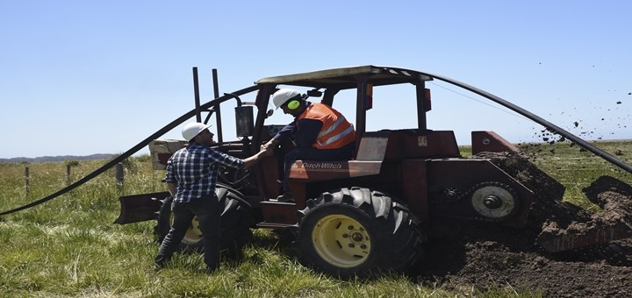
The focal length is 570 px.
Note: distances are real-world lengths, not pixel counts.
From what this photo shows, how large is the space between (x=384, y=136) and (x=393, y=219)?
0.83 m

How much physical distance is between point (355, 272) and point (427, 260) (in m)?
0.70

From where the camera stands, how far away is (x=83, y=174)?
1702cm

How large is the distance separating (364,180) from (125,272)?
253 centimetres

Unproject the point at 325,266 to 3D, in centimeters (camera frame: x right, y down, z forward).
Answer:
(9, 110, 529)

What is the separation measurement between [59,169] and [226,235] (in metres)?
22.1

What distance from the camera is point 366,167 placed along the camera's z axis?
5.27 metres

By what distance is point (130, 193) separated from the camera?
11758mm

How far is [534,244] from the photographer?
16.3 feet

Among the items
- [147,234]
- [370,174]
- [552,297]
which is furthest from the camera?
[147,234]

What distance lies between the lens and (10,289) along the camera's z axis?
5.22 metres

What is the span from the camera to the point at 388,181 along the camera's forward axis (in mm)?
5781

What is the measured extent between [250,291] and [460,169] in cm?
215

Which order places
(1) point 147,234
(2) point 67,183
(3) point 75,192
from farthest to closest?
(2) point 67,183 > (3) point 75,192 > (1) point 147,234

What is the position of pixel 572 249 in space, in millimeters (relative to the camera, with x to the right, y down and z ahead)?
(2176, 852, 4824)

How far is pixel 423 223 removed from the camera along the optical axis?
538 centimetres

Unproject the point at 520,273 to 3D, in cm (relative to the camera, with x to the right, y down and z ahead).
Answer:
(169, 103, 468)

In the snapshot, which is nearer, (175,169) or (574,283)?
(574,283)

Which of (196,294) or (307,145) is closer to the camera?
(196,294)

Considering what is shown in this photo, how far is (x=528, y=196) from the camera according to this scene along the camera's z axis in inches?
189

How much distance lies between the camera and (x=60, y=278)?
5426 mm

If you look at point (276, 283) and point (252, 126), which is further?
point (252, 126)

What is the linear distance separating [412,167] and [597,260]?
179 centimetres
